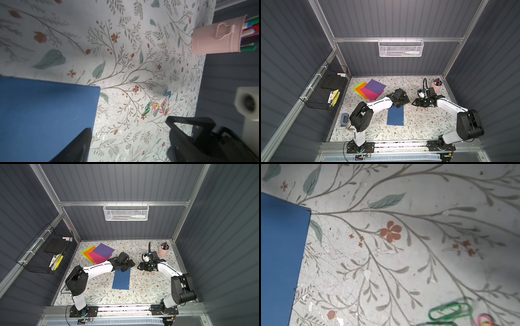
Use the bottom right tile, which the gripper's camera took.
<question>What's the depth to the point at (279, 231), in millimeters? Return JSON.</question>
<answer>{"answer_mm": 199}</answer>
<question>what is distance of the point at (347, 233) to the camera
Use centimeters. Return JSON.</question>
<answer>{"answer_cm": 17.4}</answer>
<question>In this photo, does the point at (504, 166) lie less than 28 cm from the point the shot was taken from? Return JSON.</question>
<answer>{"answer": true}</answer>
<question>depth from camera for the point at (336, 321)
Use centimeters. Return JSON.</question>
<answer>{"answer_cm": 18.6}</answer>
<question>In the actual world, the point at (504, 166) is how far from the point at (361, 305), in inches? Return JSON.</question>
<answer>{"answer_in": 5.2}</answer>
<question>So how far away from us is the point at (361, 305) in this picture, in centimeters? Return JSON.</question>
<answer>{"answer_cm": 17.6}</answer>
